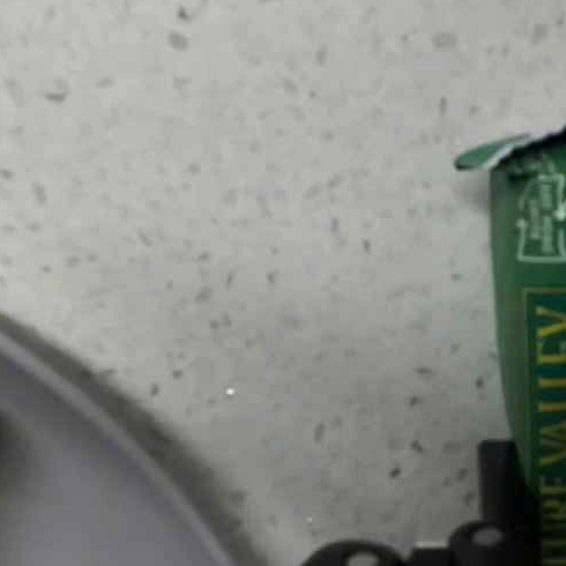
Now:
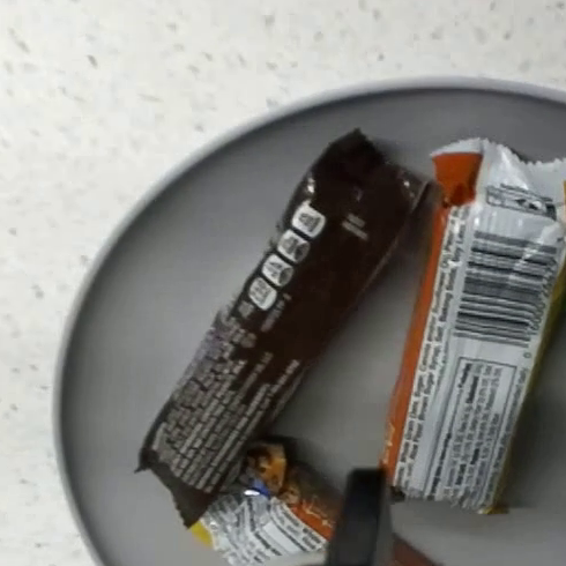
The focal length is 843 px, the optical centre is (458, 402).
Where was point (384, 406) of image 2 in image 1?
out of view
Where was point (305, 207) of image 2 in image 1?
out of view
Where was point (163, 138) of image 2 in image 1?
out of view
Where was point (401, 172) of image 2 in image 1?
out of view
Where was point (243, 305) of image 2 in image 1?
out of view
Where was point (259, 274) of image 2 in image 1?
out of view
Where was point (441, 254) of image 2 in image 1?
out of view
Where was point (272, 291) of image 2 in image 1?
out of view
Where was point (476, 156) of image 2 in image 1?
out of view
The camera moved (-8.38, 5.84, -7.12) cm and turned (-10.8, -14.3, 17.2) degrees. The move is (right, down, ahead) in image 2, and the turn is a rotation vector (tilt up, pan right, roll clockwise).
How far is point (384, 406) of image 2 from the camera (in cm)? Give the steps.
Same point in image 1: out of view, so can't triangulate
Depth ≈ 28.8 cm
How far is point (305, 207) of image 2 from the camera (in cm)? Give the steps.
Same point in image 1: out of view, so can't triangulate
Depth ≈ 22.9 cm
